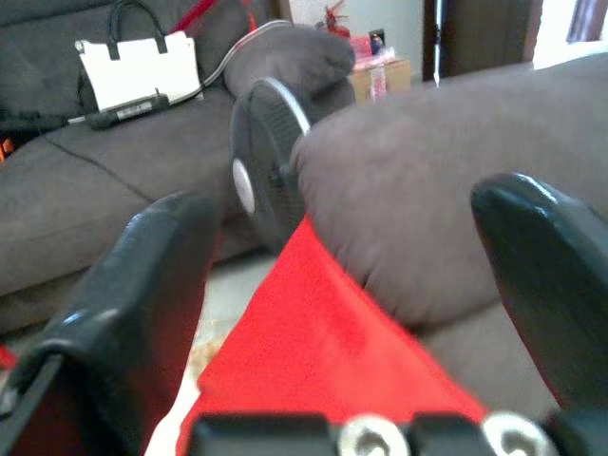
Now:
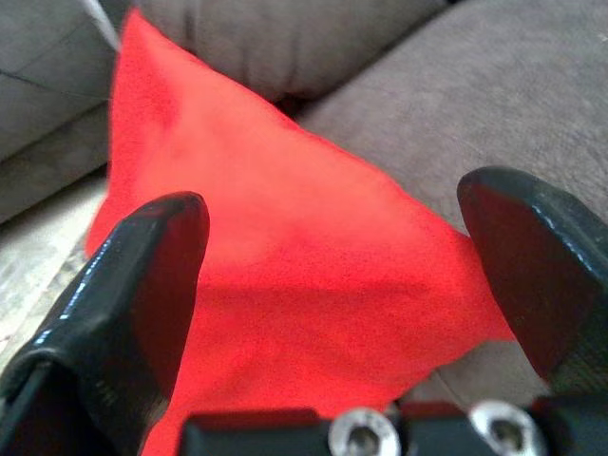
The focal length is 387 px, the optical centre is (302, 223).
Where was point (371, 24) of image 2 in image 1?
[479, 293]
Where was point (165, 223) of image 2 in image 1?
on the gripper
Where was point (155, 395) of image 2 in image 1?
on the gripper
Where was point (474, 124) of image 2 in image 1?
hidden
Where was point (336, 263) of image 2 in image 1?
out of view
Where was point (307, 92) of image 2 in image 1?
[431, 324]
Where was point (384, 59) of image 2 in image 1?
[483, 312]
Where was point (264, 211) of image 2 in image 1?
hidden
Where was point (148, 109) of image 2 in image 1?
[332, 320]
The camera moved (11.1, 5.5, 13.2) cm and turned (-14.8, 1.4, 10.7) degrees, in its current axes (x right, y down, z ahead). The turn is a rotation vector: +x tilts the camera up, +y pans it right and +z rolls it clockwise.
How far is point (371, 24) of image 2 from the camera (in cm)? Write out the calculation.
In image 1: (479, 293)
Lens distortion: small
Corrected for the turn = (479, 293) rotated by (14.8, -1.4, -10.7) degrees = (468, 160)
Shift in y = 160 - 24 = 136 px
Pixels from centre = 160 - 223 = -63 px
Depth = (focal length * move down - pixels from centre * move ahead) / shift = (387 * 5.5 - (-63) * 13.2) / 136 = (2128.5 - (-831.6)) / 136 = 2960.1 / 136 = 21.8 cm
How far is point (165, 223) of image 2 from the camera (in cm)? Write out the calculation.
In image 1: it moves with the camera, so can't triangulate
Depth by eye ~ 7.3 cm
